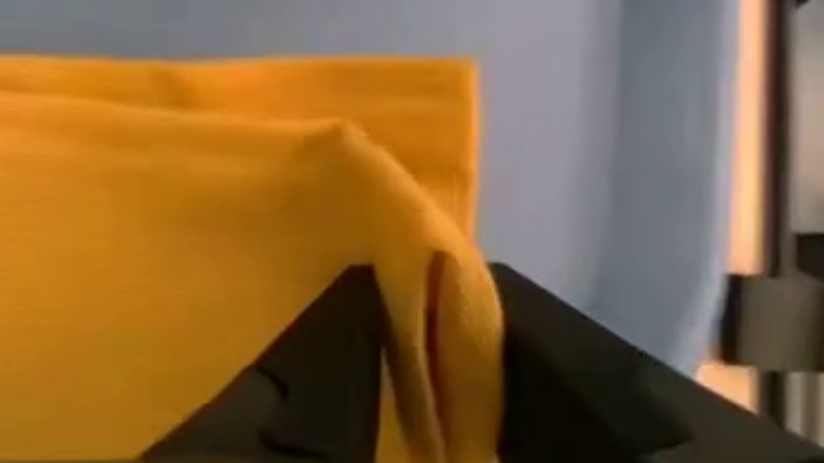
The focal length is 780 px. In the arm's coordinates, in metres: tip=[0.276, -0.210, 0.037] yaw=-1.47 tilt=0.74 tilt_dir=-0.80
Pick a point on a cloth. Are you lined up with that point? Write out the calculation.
Cloth: pixel (440, 311)
Where the gripper would land, going straight down: (287, 275)
Error right in the picture ≈ -0.009 m (as if seen from straight overhead; perspective puts the point's pixel right of the landing spot)
Error up in the picture ≈ -0.001 m
Picture right, in the arm's axes = (cos(yaw), sin(yaw)) = (cos(-1.47), sin(-1.47)) = (0.101, -0.995)
Picture up, in the arm's axes = (-sin(yaw), cos(yaw)) = (0.995, 0.101)
Move = error right × picture right + error up × picture up = -0.009 × (0.101, -0.995) + (-0.001) × (0.995, 0.101) = (-0.002, 0.009) m
Goal = tip + move = (0.276, -0.210) + (-0.002, 0.009) = (0.274, -0.201) m
Distance to move = √((-0.002)² + 0.009²) = 0.009 m
Lined up (within 0.02 m)? 0.009 < 0.02, so yes
